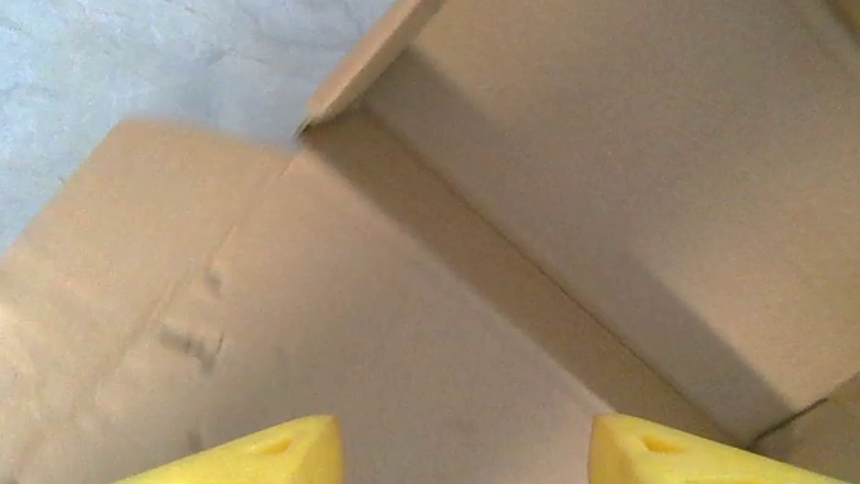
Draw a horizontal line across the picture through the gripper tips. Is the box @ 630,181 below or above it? Above.
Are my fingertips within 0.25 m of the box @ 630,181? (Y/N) Y.
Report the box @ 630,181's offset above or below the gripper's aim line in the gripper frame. 0.027 m down.
